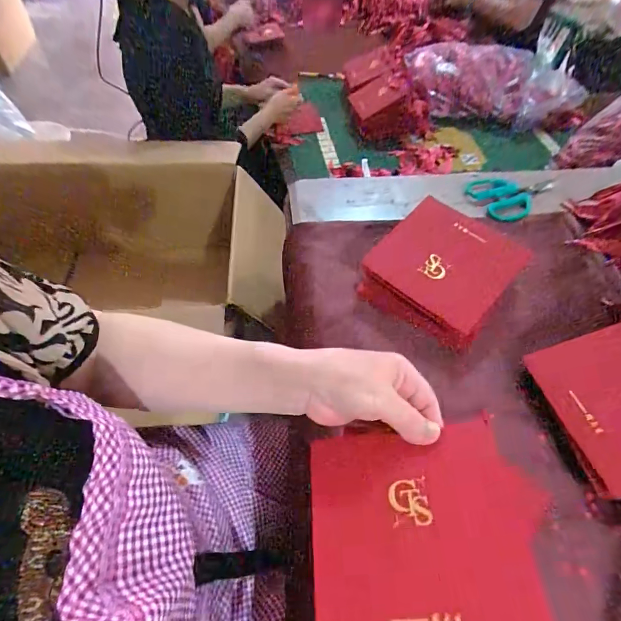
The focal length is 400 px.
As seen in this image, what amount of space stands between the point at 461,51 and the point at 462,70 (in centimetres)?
4.6

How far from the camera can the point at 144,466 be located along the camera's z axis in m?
0.267

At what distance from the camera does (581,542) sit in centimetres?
33.9

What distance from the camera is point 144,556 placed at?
25.6 cm

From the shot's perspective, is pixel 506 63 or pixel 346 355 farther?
pixel 506 63

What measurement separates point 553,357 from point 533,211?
0.272 m

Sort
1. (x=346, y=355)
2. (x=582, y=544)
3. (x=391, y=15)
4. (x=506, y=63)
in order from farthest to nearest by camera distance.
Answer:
(x=391, y=15)
(x=506, y=63)
(x=582, y=544)
(x=346, y=355)

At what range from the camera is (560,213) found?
555 millimetres

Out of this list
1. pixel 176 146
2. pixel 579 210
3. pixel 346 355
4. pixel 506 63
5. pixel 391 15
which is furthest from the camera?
pixel 391 15

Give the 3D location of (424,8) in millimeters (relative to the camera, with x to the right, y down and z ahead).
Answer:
(403, -1070, 1425)

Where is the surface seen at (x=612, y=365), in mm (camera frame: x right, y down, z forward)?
(287, 52, 382)

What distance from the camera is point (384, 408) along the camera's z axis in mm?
289

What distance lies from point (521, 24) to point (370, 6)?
56.1 cm

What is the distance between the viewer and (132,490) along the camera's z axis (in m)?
0.255

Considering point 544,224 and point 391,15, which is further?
point 391,15

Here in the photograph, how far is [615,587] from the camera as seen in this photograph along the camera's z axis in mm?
320

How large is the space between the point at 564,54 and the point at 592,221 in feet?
4.876

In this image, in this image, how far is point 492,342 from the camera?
428mm

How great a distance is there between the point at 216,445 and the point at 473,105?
1107 mm

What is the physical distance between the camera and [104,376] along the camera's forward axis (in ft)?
1.116

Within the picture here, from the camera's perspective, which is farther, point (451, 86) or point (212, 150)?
point (451, 86)

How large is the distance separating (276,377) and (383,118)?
1059 mm

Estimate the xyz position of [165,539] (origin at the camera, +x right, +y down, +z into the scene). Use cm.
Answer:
(-9.9, 15.6, 27.4)
